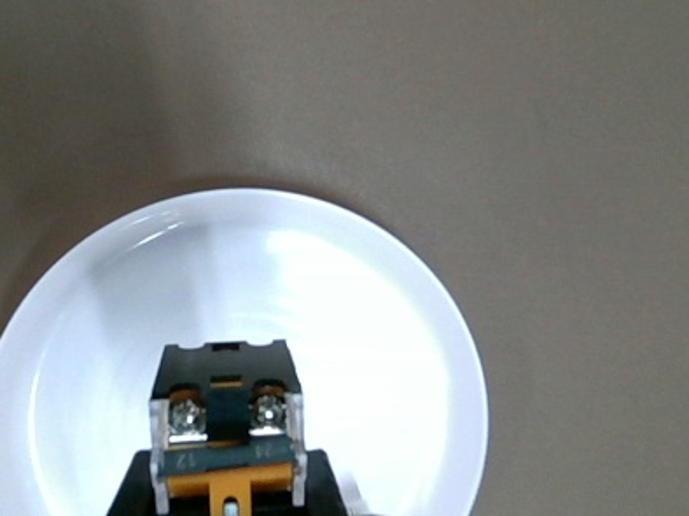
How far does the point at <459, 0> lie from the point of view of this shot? 0.25 metres.
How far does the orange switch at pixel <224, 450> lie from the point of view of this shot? 0.13 metres.
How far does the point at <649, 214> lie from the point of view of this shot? 0.28 metres.
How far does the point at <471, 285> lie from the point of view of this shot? 0.27 metres.
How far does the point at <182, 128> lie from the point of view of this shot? 0.24 metres.
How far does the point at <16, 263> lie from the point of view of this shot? 0.23 metres.
